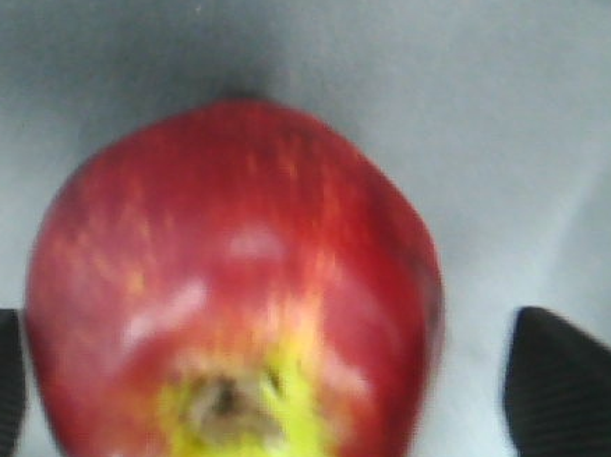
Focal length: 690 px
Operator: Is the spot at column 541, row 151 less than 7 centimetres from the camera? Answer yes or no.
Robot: No.
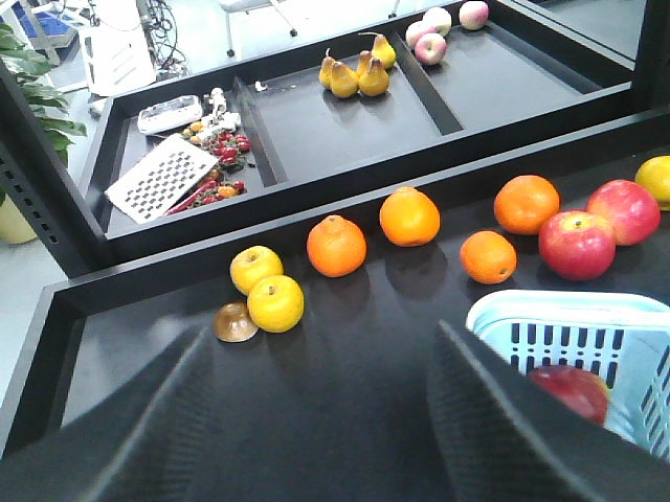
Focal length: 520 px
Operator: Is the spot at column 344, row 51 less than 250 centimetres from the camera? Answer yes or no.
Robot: Yes.
